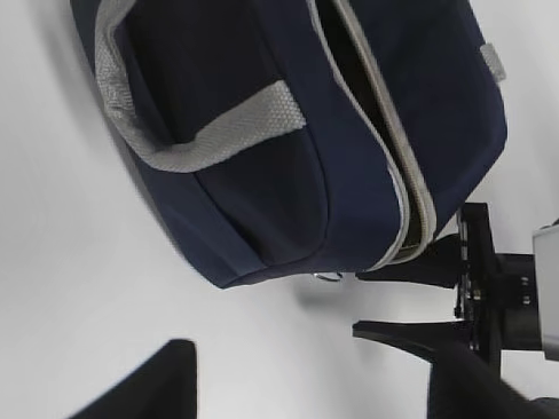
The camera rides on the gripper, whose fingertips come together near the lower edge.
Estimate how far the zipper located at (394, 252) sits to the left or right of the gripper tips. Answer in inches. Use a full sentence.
For the fingers to line up with the zipper located at (394, 252), the hand should shift 1.4 in to the right.

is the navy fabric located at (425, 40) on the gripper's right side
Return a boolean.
true

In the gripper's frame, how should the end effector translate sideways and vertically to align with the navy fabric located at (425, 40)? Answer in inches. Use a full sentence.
Move the gripper 2.0 in to the right and 2.8 in up.

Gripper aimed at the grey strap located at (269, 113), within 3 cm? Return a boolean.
false

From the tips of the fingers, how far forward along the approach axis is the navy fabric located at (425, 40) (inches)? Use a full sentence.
In the gripper's forward direction, the gap from the tips to the navy fabric located at (425, 40) measures 6.9 in.

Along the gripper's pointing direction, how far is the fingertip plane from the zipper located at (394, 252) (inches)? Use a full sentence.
The forward offset of the zipper located at (394, 252) from the gripper's fingertips along the gripper's axis is 5.5 in.

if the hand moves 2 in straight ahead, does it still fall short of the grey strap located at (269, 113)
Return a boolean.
true

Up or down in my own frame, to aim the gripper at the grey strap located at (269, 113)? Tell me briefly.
The gripper should go up.

